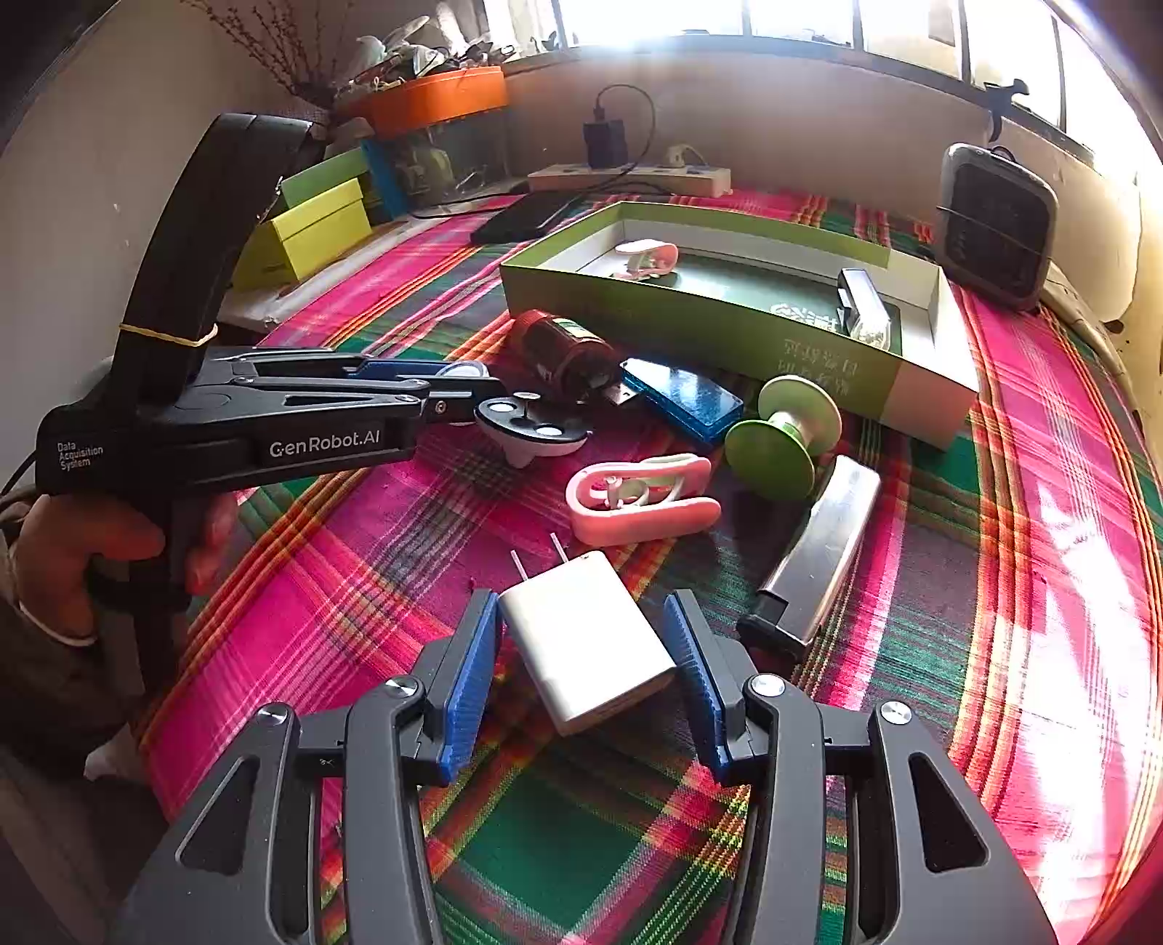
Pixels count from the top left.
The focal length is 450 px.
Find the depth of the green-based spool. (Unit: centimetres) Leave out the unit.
13.1
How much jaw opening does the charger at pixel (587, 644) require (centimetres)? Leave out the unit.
3.1
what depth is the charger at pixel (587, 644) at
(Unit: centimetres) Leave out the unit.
10.3
